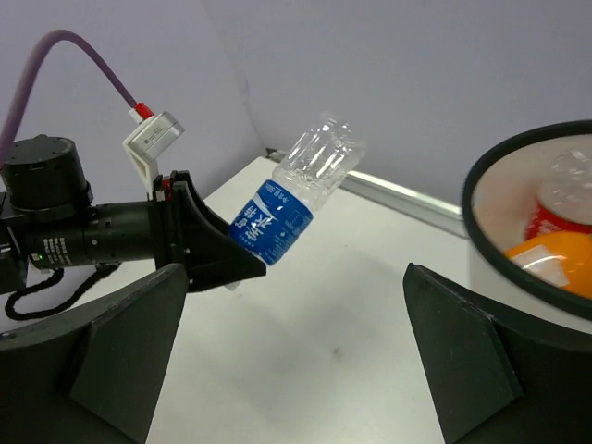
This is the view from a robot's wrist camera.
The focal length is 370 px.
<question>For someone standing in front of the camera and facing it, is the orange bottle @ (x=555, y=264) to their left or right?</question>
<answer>Left</answer>
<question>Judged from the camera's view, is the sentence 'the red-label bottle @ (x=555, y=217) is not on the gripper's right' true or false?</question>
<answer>False</answer>
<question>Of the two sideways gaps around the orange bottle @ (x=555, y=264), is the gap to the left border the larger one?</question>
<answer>Yes</answer>
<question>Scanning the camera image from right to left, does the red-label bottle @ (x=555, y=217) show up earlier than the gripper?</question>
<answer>Yes</answer>
